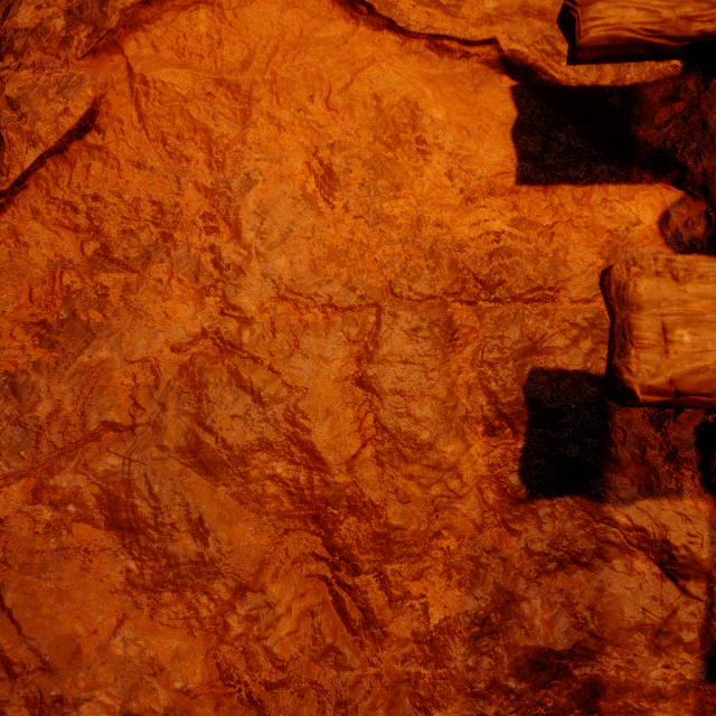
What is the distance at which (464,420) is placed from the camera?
0.95 meters

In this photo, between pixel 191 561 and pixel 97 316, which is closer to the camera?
pixel 191 561

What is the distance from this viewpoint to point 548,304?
39.2 inches

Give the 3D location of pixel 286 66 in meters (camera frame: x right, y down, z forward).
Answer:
(-0.20, -0.82, 1.01)

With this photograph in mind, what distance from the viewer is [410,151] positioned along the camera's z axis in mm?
987

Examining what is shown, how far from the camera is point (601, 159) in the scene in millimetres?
1006

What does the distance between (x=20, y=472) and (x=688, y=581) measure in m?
1.71

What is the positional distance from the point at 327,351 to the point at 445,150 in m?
0.65

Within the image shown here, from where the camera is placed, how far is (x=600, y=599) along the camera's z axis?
0.96 meters

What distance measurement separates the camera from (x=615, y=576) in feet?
3.15

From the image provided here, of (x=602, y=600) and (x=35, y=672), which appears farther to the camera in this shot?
(x=602, y=600)

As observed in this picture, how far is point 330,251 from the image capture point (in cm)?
96

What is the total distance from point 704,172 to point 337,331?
3.53 ft

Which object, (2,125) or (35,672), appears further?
(2,125)

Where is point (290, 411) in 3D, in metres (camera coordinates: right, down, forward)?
(-0.18, 0.14, 0.94)

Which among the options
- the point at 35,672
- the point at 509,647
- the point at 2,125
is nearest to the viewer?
the point at 35,672

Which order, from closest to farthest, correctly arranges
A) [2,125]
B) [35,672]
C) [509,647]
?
[35,672]
[509,647]
[2,125]

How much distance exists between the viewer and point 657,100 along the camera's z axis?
1002 millimetres

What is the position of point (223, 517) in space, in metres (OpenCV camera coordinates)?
(-0.35, 0.41, 0.92)

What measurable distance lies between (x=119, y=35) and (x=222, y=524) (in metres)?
1.35

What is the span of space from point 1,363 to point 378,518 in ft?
3.44

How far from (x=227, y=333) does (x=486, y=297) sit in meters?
0.70

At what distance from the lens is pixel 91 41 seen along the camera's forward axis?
100cm
